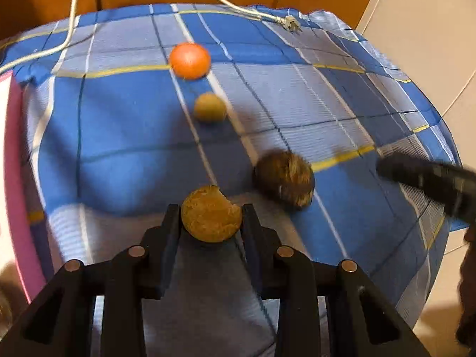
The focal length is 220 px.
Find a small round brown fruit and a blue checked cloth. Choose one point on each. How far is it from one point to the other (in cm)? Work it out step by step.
Small round brown fruit: at (210, 215), depth ≈ 10.6 cm
Blue checked cloth: at (127, 118), depth ≈ 17.1 cm
Offset across the image ≈ 9.2 cm
Depth offset = 17.1 − 10.6 = 6.5 cm
Total distance = √(offset across the image² + depth offset²) = √(9.2² + 6.5²) = 11.3 cm
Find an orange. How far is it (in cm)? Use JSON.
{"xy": [189, 60], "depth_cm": 19.2}
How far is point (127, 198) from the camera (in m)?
0.13
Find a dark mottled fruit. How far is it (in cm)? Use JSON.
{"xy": [284, 179], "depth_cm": 13.6}
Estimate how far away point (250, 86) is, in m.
0.23
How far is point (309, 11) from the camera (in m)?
0.45
